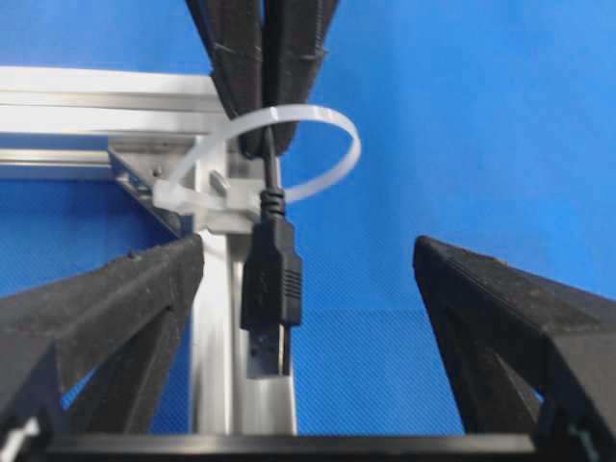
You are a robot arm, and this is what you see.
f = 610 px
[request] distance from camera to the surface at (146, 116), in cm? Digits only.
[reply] 21.6
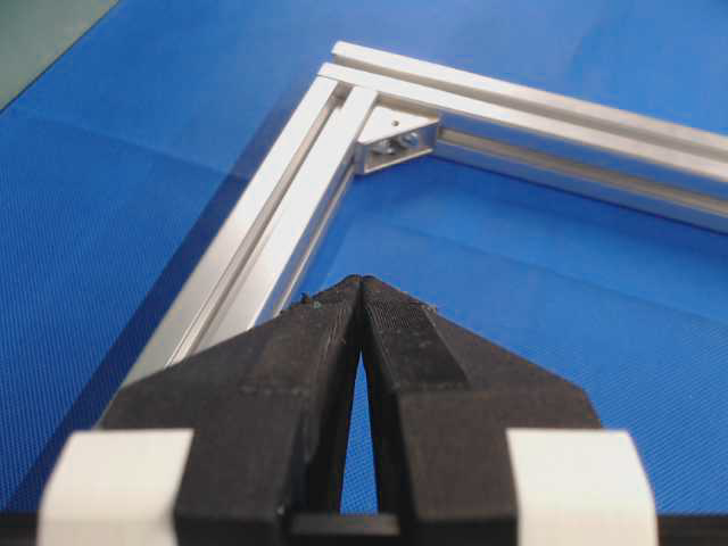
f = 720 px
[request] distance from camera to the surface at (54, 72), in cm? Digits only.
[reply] 33.3
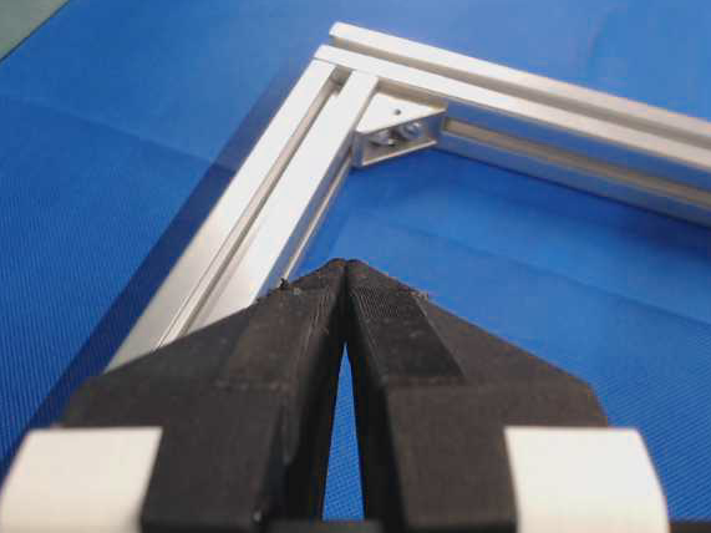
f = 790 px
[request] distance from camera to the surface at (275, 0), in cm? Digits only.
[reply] 37.0
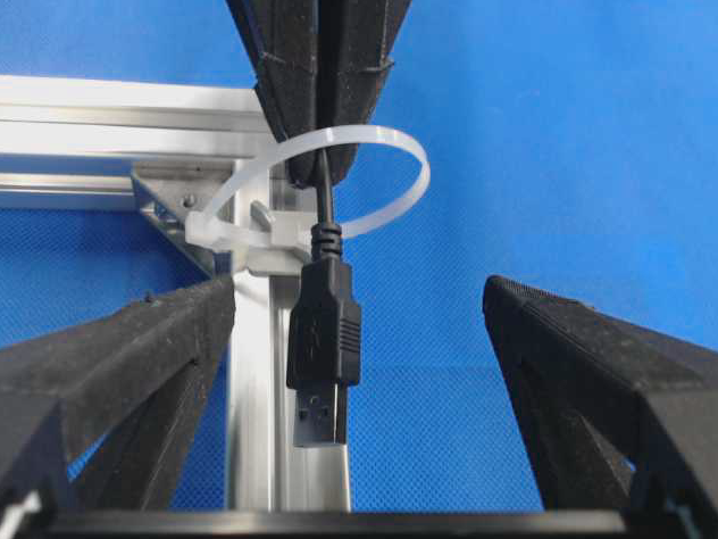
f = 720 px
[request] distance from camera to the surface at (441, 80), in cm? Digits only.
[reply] 28.4
